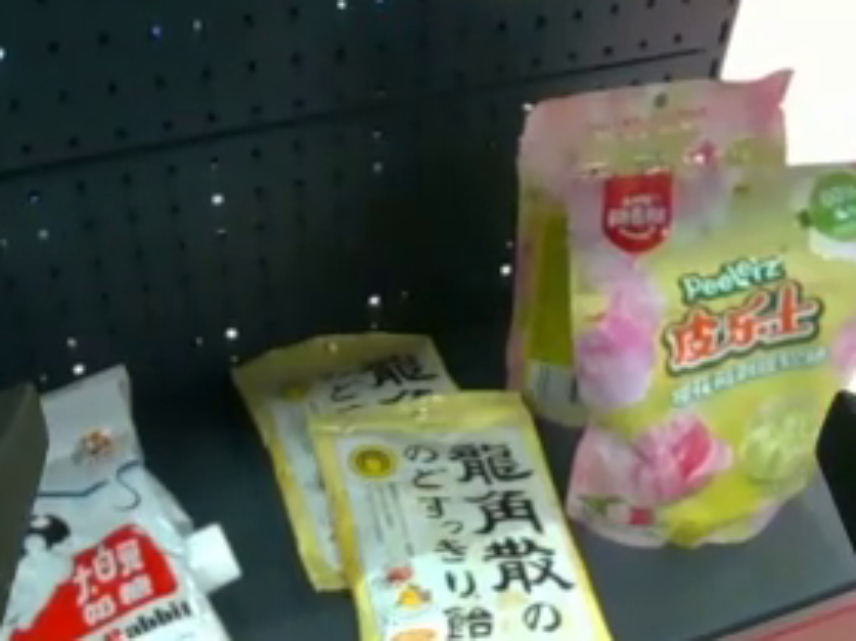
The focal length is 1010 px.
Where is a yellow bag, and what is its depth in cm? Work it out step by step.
Position in the image: (464, 562)
Endpoints: (345, 563), (565, 522)
Apparent size = sqrt((565 - 345)**2 + (563 - 522)**2) = 224 px
Actual size ~ 12.3 cm
Distance = focal length * actual size / apparent size = 1010 * 12.3 / 224 = 55.5 cm
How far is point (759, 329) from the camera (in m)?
0.498
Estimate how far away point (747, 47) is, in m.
0.649
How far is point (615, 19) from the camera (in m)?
0.601
